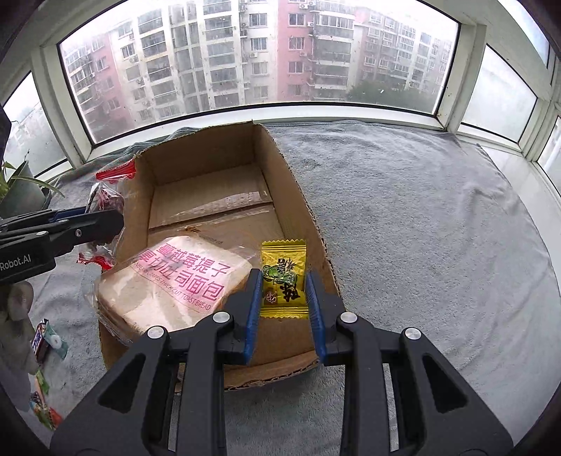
Prompt: Where along the depth axis is the grey blanket at column 420, row 228, counting from the camera (cm)? Number only.
Response: 22.3

Prompt: please estimate depth for the small yellow candy at column 284, row 277
I need it in cm. Number only.
Response: 11.6

Prompt: what is distance of pixel column 162, row 143 to the camera
I need it in cm. Number only.
Response: 22.4

Prompt: How far away from the viewer does pixel column 278, row 239 sit (cm)? Number only.
Response: 21.5

Prompt: what's the real distance the grey blanket at column 420, row 228 to the small yellow candy at column 284, row 277
I need it in cm. Number only.
Response: 20.0

